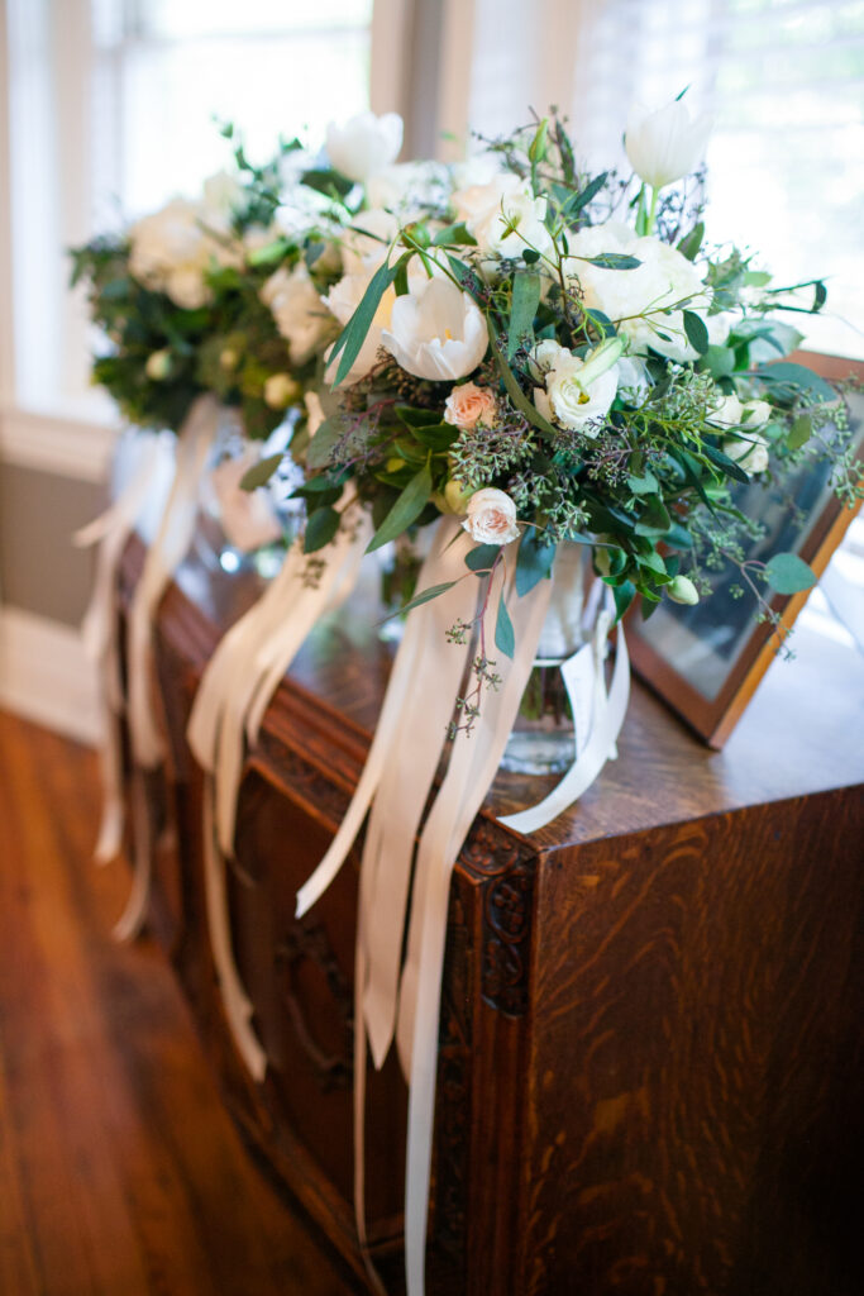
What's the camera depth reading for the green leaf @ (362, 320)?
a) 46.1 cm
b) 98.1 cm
b)
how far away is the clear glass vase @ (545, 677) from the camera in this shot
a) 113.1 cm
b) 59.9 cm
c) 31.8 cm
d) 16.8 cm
a)
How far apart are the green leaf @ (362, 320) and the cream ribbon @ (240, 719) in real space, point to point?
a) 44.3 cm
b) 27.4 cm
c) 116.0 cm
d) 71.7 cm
a)
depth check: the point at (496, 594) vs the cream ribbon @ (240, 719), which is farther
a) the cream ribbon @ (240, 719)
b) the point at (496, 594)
a)
